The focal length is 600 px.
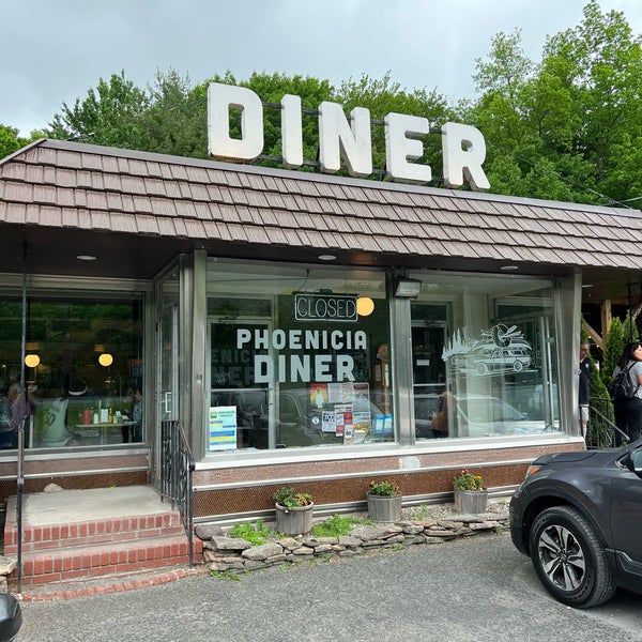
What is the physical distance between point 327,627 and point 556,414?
199 inches

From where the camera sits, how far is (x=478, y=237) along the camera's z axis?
688 cm

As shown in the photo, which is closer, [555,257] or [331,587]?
[331,587]

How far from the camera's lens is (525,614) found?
4.24 m

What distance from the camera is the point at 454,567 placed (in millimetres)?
5273

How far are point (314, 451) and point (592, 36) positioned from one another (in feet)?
85.8

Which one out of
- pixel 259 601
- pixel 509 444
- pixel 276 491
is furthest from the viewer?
pixel 509 444

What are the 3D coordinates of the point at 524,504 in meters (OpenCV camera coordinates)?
(1.64, 1.47, 4.79)

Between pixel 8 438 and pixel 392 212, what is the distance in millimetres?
5178

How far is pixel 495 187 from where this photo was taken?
21312 millimetres

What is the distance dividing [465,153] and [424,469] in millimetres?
4520

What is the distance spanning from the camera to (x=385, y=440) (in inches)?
277

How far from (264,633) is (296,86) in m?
26.8

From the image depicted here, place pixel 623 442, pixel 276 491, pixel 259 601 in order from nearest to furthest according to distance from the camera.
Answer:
pixel 259 601, pixel 276 491, pixel 623 442

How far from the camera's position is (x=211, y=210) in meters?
5.76

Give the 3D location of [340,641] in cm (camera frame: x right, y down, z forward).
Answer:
(13, 209, 388)

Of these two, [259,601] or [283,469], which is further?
[283,469]

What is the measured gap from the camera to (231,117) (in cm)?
2505

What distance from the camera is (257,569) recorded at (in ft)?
17.2

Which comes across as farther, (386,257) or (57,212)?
(386,257)

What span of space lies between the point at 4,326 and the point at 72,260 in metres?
1.49

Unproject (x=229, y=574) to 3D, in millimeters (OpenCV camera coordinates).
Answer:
(-785, 2171, 5117)

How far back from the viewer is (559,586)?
14.5 feet
